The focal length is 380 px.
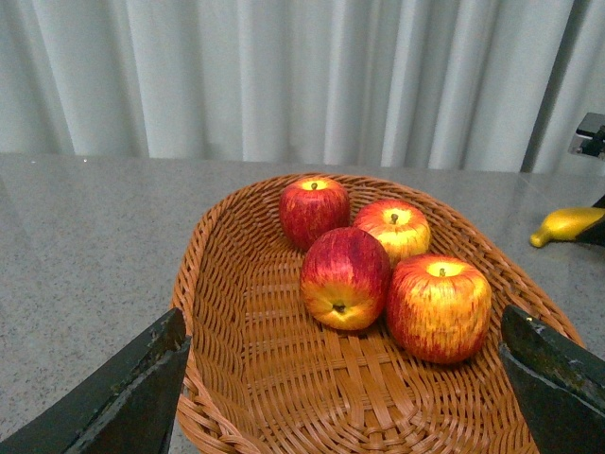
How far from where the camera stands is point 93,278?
359mm

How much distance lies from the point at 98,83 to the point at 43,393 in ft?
1.740

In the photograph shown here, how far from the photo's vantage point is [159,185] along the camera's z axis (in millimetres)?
551

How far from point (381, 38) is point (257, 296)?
0.470m

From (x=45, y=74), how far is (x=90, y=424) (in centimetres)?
73.8

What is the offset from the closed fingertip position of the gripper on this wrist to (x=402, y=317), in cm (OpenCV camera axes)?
(5.6, 3.4, 14.4)

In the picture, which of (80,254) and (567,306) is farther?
(80,254)

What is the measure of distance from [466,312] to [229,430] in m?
0.152

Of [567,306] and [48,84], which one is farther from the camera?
[48,84]

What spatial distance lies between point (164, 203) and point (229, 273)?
0.752ft

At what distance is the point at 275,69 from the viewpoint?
23.21 inches

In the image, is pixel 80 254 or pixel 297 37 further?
pixel 297 37

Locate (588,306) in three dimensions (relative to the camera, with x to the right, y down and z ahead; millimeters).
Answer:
(261, 68, 341)

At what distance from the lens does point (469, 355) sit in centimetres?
24.2

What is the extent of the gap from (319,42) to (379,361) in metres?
0.497

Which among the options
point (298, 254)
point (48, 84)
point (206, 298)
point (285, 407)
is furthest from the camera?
point (48, 84)

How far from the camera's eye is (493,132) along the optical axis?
637 mm

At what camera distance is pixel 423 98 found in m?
0.625

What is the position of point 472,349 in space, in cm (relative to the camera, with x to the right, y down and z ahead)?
(10.8, 7.4, 23.8)

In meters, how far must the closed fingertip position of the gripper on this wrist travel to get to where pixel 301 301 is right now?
0.221

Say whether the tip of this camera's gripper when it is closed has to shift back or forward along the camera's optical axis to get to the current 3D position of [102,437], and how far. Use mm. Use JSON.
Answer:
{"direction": "back", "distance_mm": 40}

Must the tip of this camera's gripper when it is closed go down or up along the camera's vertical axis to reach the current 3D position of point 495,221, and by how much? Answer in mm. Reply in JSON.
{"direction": "up", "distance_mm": 35}

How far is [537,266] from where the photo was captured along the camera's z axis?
39.6 centimetres

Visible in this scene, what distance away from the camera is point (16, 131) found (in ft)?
2.119

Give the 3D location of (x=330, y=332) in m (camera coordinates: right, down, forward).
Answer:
(0.021, 0.076, 0.288)

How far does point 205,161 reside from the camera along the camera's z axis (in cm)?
65.1

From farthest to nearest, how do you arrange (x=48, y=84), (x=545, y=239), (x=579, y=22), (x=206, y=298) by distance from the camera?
(x=48, y=84)
(x=579, y=22)
(x=545, y=239)
(x=206, y=298)
